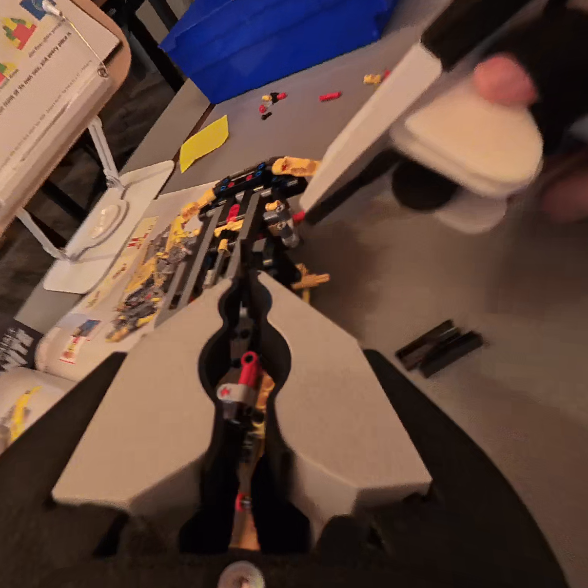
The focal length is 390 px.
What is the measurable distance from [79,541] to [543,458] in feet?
0.561

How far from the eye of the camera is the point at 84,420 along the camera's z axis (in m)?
0.072

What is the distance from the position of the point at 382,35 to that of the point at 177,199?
0.920 ft

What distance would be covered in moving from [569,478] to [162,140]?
64.7 cm

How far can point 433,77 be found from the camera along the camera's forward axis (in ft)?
0.452

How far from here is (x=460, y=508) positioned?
6.4cm

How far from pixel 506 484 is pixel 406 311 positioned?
0.165m

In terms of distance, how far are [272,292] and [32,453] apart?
7.4 centimetres

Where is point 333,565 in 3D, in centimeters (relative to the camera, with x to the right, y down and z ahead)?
(0.5, 3.6, 5.1)

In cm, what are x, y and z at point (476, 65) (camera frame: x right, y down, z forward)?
(5.9, -7.5, 14.2)

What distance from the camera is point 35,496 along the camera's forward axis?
0.190 ft

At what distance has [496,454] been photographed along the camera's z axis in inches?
6.69

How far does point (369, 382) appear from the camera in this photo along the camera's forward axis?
0.088m

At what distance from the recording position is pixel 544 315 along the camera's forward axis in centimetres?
19.5

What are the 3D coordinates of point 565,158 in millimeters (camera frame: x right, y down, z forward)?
(111, -55, 180)

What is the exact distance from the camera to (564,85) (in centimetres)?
13.0

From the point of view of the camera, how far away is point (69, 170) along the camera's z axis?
323.2 centimetres
